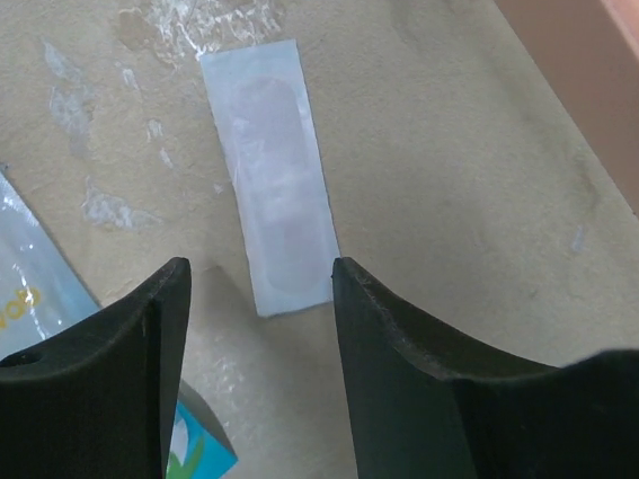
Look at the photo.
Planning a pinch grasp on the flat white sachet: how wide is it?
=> My estimate is 31 millimeters.
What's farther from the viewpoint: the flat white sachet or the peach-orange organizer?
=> The flat white sachet lies farther out.
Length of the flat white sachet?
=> Best guess, 91 millimeters.
